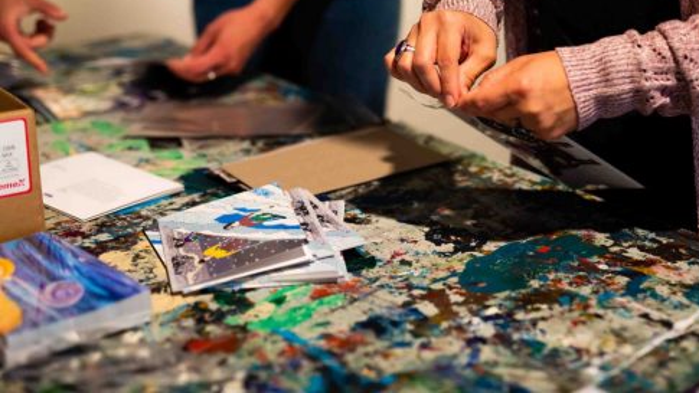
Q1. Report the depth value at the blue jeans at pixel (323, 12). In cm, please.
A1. about 213.8 centimeters

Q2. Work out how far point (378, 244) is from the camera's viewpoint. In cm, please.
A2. about 153.3 centimeters

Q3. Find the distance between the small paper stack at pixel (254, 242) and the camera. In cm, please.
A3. about 147.3 centimeters

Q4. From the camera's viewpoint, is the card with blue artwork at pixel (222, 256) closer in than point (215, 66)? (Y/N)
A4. Y

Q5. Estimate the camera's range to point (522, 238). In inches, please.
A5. about 60.5 inches

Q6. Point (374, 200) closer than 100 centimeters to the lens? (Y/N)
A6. N

